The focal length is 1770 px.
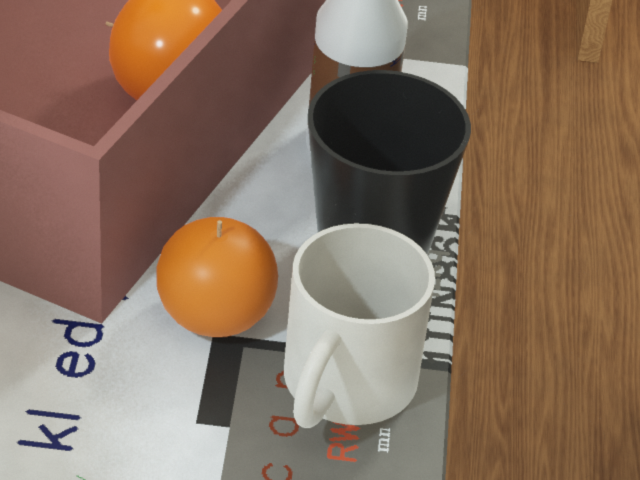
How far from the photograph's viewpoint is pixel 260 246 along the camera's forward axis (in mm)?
953

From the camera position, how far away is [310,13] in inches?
43.77

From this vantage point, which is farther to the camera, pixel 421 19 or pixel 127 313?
pixel 421 19

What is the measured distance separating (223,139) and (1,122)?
0.174 m

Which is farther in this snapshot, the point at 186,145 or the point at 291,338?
the point at 186,145

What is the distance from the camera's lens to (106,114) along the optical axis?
110.5 centimetres

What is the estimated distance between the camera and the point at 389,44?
3.369ft

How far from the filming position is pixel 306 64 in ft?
3.741

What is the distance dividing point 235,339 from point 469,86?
172.9 cm

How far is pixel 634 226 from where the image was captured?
8.064 ft

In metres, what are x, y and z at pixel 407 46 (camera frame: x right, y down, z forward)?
(0.059, -0.130, 1.184)

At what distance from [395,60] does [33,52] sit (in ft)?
0.831

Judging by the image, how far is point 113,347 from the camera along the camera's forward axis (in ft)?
3.169

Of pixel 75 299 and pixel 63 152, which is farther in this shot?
pixel 75 299

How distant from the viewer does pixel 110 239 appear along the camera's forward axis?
3.106ft

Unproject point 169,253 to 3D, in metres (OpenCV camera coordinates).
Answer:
(-0.081, 0.007, 0.950)

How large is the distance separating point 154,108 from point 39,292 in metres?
0.130
